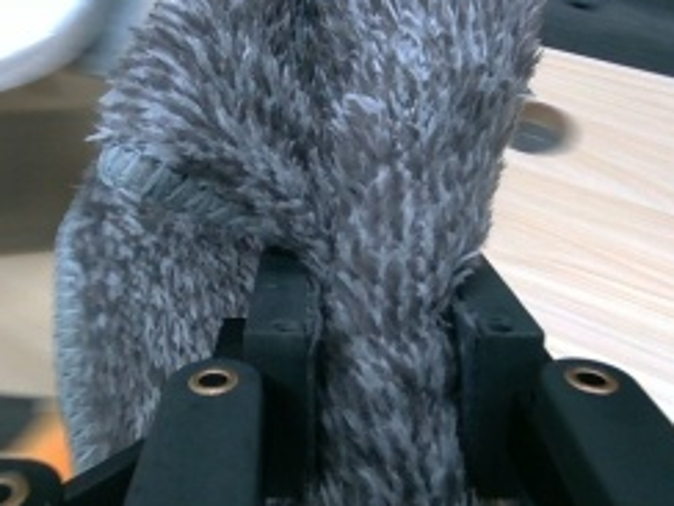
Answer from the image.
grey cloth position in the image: column 352, row 175
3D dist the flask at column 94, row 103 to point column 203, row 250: Not found
